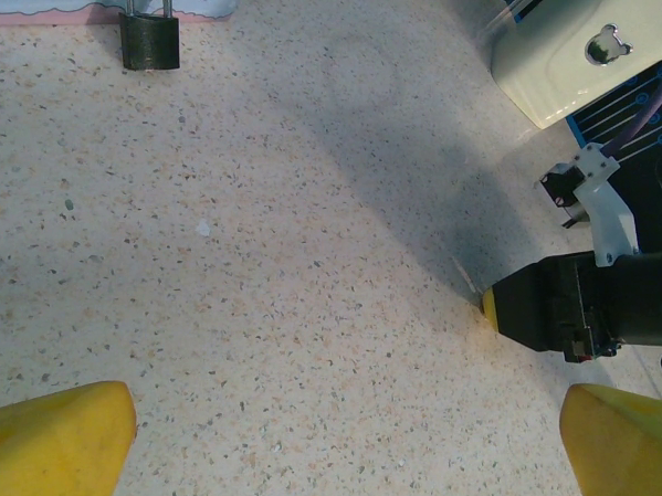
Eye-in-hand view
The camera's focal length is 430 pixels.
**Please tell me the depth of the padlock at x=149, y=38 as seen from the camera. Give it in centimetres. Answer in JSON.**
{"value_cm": 23.9}

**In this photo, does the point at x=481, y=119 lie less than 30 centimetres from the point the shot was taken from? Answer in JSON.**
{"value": false}

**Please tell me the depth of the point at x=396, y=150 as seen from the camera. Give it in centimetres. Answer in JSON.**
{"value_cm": 37.0}

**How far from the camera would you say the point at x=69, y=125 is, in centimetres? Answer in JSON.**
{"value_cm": 21.6}

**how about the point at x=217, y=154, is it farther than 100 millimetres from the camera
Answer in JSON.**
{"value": true}

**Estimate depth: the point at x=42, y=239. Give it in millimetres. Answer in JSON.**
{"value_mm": 189}

